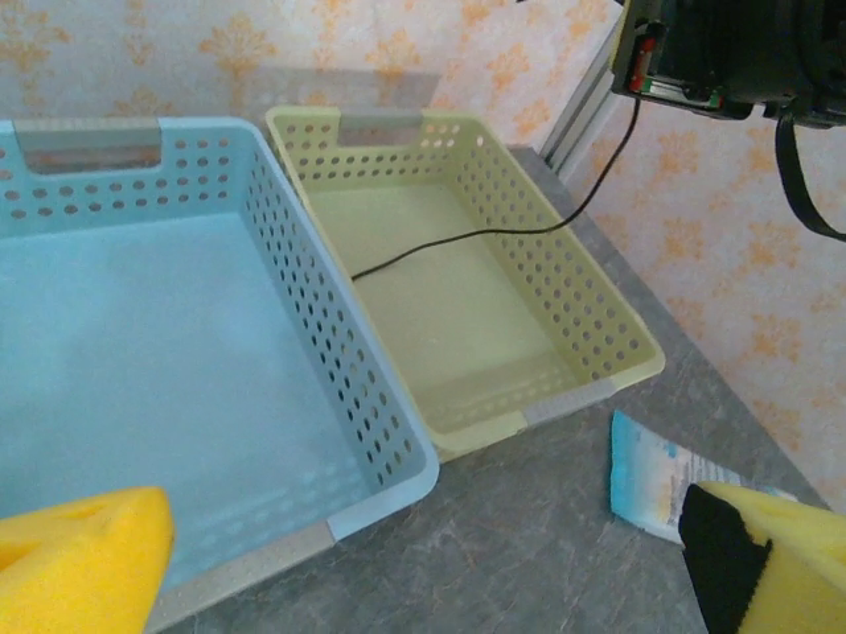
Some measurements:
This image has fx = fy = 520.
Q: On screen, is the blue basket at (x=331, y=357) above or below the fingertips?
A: The blue basket at (x=331, y=357) appears above the fingertips in the camera image.
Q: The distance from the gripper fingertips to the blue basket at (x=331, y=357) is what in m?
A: The gap is 0.250 metres.
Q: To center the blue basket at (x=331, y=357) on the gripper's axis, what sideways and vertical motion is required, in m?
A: The gripper should go 0.060 metres to the left and 0.098 metres down.
